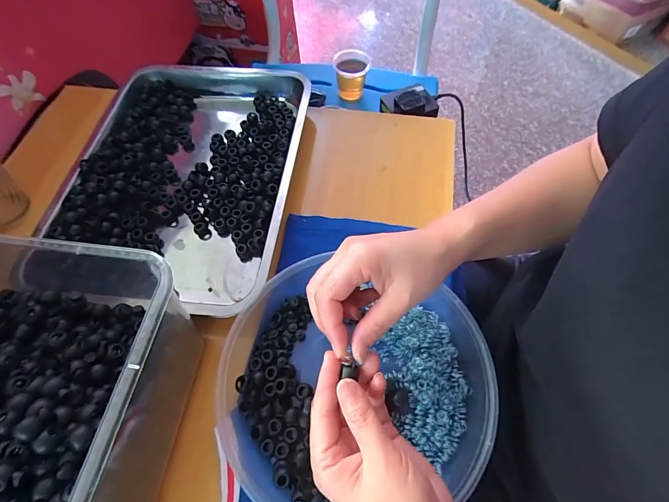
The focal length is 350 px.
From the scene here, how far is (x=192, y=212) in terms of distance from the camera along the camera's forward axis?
0.423 m

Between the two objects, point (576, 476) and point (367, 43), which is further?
point (367, 43)

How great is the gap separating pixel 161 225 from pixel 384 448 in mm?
355

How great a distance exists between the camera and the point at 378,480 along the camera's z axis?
0.208 metres

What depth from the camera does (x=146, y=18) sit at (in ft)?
3.875

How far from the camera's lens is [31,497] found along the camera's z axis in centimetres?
21.4

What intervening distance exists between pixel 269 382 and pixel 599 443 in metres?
0.239

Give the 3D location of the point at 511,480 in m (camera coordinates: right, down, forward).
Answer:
(0.158, 0.205, 0.313)

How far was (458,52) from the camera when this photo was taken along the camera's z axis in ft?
5.314

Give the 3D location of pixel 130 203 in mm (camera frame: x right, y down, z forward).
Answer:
(-251, -58, 430)

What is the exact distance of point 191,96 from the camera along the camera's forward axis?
1.778 feet

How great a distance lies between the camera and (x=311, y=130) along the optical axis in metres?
0.489

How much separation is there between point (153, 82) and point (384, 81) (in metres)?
0.404

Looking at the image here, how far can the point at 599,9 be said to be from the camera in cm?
205.1

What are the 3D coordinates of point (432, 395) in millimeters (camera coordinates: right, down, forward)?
(87, 129, 311)

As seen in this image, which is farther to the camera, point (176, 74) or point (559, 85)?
point (559, 85)

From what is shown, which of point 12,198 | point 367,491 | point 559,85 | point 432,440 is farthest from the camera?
point 559,85

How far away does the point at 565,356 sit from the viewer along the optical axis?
0.708 feet

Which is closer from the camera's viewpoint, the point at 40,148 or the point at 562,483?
the point at 562,483

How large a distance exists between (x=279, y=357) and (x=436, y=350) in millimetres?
146

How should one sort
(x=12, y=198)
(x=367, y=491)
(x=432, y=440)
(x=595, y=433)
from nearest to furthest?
(x=595, y=433), (x=367, y=491), (x=432, y=440), (x=12, y=198)

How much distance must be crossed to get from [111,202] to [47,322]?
173 mm

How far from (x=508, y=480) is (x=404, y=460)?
0.561 ft
